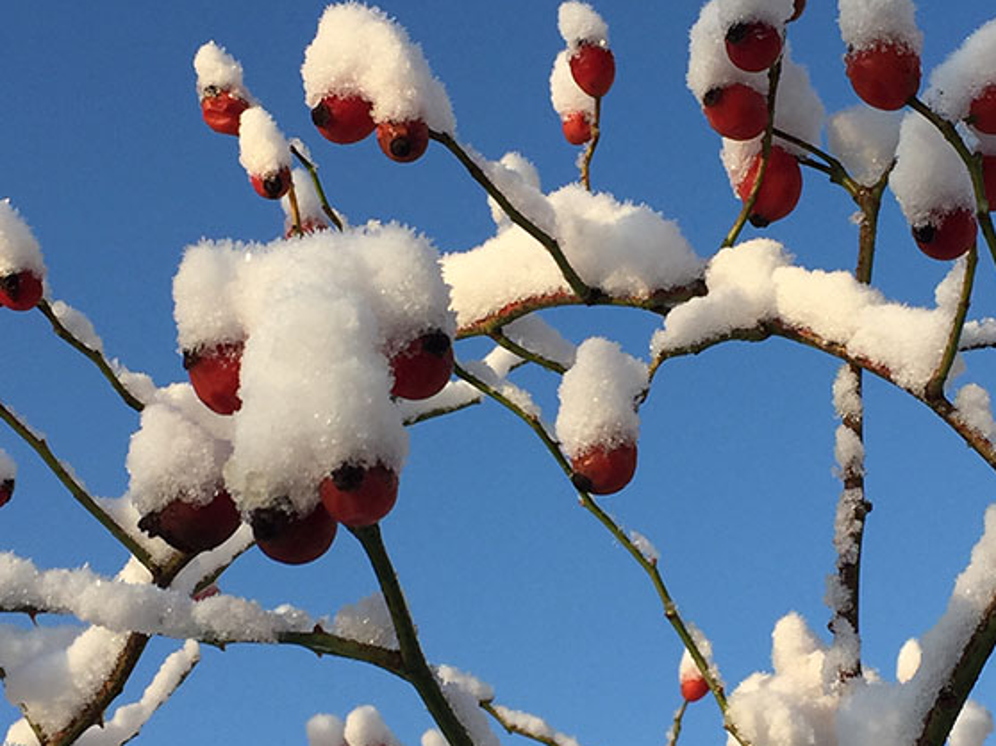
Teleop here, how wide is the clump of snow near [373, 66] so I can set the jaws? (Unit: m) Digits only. 0.04
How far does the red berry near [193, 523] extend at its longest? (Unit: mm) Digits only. 18
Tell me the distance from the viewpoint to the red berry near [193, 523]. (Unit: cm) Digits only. 33
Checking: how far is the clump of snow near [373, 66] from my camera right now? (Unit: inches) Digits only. 16
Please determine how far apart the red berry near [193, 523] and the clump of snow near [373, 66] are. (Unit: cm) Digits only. 13
